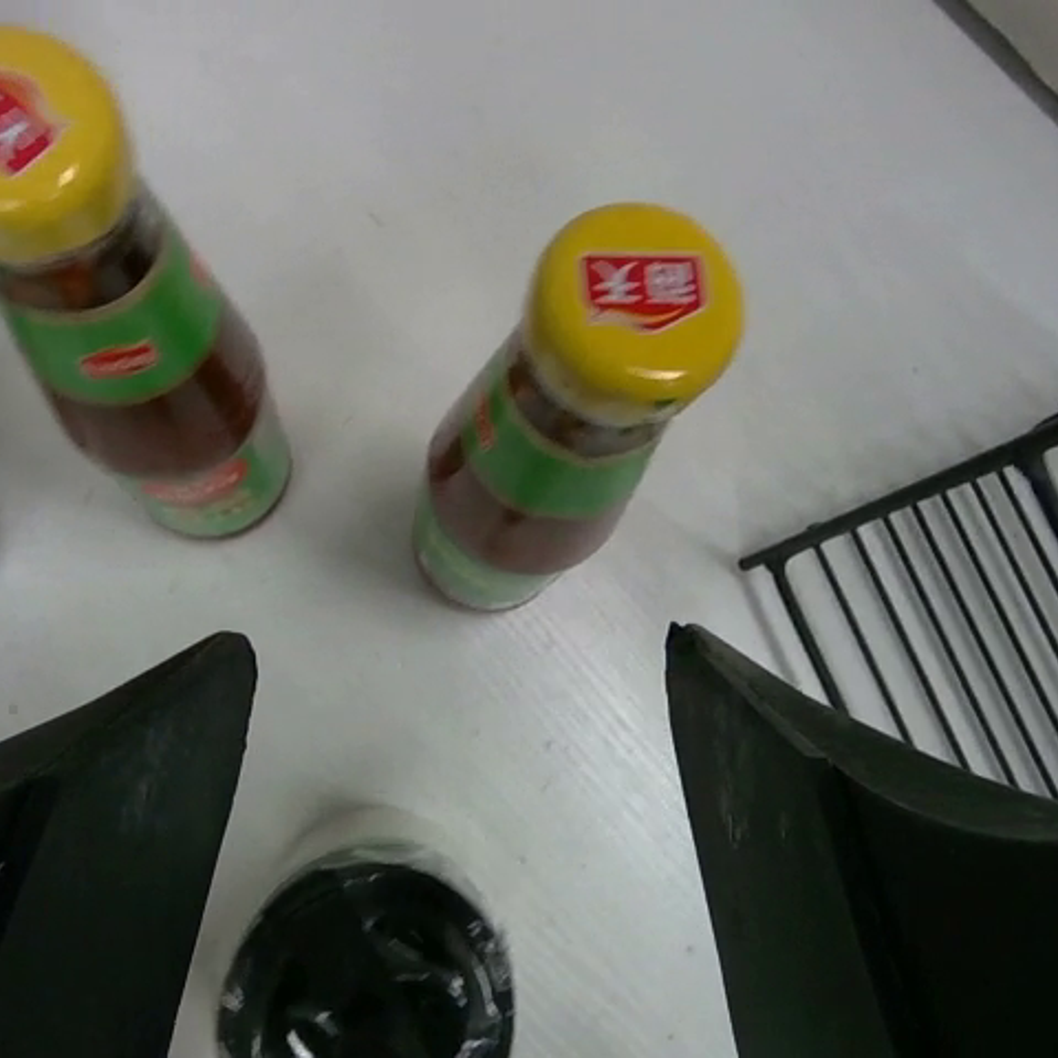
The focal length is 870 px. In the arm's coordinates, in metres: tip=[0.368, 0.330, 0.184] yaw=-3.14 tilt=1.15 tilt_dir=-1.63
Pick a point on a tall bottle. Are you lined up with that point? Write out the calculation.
Tall bottle: pixel (3, 137)
Where the gripper would land if it went straight down: (409, 714)
Offset right in the picture ≈ -0.068 m
Offset up in the picture ≈ 0.063 m
Picture right, in the arm's axes = (cos(yaw), sin(yaw)) = (cos(-3.14), sin(-3.14)) = (-1.000, -0.002)
Picture up, in the arm's axes = (-sin(yaw), cos(yaw)) = (0.002, -1.000)
Move = offset right * picture right + offset up * picture up = -0.068 * (-1.000, -0.002) + 0.063 * (0.002, -1.000) = (0.068, -0.063) m
Goal = tip + move = (0.368, 0.330) + (0.068, -0.063) = (0.436, 0.267) m
Length of the move = sqrt(0.068^2 + (-0.063)^2) = 0.093 m
Lined up (within 0.02 m)? 0.093 >= 0.02, so no
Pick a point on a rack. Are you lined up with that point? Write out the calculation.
Rack: pixel (992, 611)
Where the gripper would land if it went straight down: (409, 714)
Offset right in the picture ≈ 0.222 m
Offset up in the picture ≈ 0.039 m
Picture right, in the arm's axes = (cos(yaw), sin(yaw)) = (cos(-3.14), sin(-3.14)) = (-1.000, -0.002)
Picture up, in the arm's axes = (-sin(yaw), cos(yaw)) = (0.002, -1.000)
Move = offset right * picture right + offset up * picture up = 0.222 * (-1.000, -0.002) + 0.039 * (0.002, -1.000) = (-0.222, -0.039) m
Goal = tip + move = (0.368, 0.330) + (-0.222, -0.039) = (0.146, 0.291) m
Length of the move = sqrt((-0.222)^2 + (-0.039)^2) = 0.225 m
Lined up (within 0.02 m)? 0.225 >= 0.02, so no
